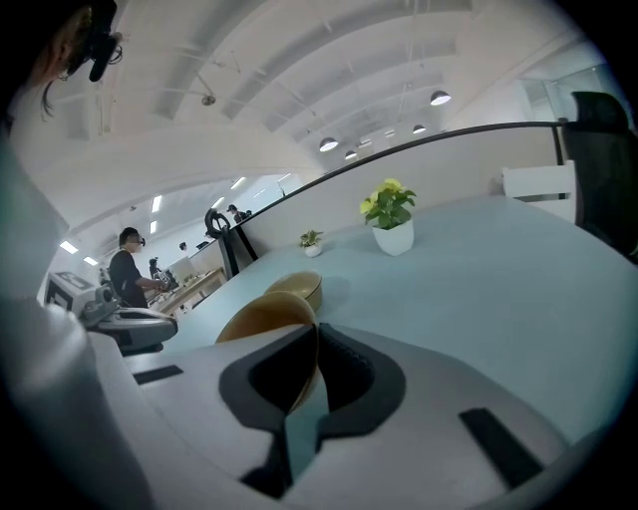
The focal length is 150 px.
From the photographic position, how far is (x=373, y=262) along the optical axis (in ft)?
1.067

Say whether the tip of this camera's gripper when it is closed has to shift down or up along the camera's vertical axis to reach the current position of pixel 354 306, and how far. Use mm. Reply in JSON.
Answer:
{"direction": "down", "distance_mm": 38}

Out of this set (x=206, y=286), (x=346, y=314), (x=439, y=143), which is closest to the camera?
(x=346, y=314)

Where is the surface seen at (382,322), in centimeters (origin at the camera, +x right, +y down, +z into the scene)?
(8.2, 9.7, 17.9)

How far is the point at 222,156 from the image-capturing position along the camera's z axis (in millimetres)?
2577

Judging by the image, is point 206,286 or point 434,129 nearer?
point 206,286

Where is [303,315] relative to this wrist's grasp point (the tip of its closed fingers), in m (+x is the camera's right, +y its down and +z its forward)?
(-0.008, 0.006, 0.020)

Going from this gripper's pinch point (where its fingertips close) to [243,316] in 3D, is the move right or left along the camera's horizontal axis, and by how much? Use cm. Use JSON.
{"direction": "left", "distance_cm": 7.4}

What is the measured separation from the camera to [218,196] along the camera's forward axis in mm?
4265

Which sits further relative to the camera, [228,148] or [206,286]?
[228,148]

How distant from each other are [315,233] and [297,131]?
5156 millimetres

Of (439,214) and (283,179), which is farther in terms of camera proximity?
(283,179)

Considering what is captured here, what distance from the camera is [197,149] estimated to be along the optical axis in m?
2.090

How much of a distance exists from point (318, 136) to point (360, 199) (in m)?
5.333

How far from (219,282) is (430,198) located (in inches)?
66.09

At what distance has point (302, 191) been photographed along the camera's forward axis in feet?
2.235

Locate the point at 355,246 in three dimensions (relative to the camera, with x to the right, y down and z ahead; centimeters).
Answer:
(10.6, -0.9, 44.8)

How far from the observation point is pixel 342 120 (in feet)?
12.611

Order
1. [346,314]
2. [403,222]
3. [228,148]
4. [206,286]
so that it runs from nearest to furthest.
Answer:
[346,314] → [403,222] → [206,286] → [228,148]

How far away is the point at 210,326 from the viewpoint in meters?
0.329

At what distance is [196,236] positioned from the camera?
384.4cm

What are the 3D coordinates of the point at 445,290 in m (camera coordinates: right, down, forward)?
(0.177, 0.058, 0.173)

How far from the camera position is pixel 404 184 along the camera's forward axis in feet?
1.659

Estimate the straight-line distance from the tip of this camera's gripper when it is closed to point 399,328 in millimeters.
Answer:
125

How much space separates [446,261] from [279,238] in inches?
31.29

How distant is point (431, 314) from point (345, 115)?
551.9cm

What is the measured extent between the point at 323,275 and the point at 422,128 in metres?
6.327
